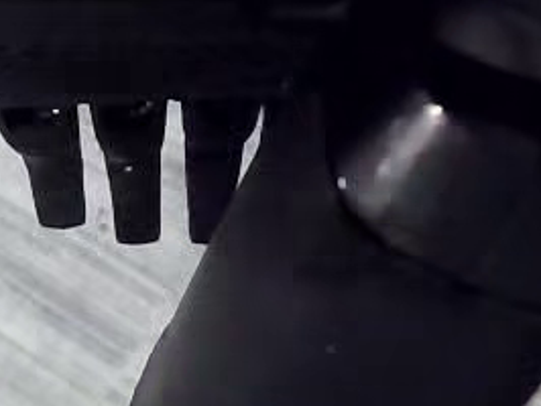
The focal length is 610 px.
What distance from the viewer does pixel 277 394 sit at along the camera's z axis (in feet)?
0.247

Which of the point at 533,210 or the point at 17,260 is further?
the point at 17,260

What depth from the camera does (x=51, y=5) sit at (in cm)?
4.8

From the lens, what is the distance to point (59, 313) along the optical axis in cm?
60.0

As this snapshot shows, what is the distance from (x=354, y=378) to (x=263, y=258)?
17 millimetres

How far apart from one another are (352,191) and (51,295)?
603 mm

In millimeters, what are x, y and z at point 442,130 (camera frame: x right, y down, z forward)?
(15, -6, 56)

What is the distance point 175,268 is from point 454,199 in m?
0.580

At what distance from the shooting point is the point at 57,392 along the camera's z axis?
1.874ft

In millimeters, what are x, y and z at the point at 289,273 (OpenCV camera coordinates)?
(2, 8, 69)

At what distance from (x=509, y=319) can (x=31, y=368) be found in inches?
23.52

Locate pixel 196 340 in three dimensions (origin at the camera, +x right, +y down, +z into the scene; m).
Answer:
(-0.010, 0.019, 0.082)

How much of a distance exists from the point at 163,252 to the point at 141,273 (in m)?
0.031

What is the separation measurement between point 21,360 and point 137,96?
591mm

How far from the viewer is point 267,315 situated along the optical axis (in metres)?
0.072

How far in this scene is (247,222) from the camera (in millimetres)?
73

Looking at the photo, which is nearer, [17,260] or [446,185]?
[446,185]

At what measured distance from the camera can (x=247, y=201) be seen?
0.240 ft

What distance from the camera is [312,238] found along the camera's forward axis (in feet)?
0.213

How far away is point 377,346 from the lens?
68 millimetres
